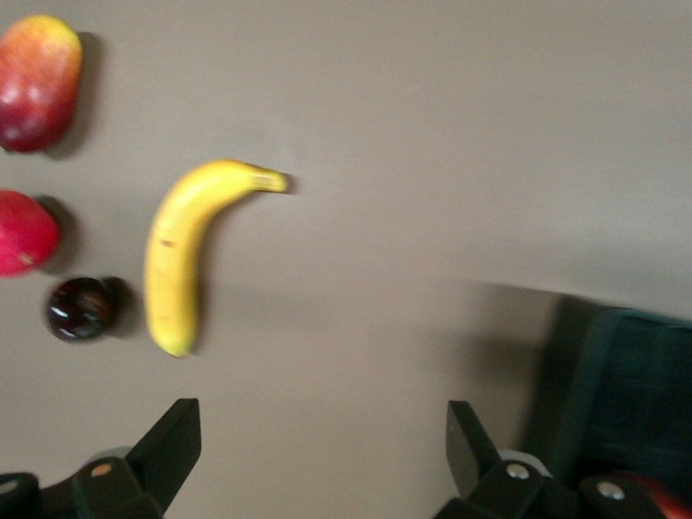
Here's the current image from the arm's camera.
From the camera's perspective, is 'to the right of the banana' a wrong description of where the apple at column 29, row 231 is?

yes

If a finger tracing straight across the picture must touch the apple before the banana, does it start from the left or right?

left

